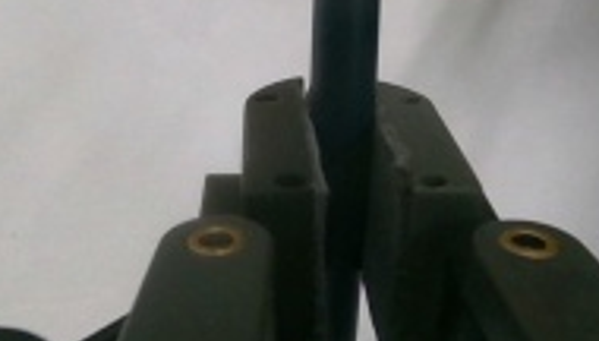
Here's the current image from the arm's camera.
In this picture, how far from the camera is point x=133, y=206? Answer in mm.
188 millimetres
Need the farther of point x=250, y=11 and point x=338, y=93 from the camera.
Point x=250, y=11
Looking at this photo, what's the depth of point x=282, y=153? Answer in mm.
90 millimetres
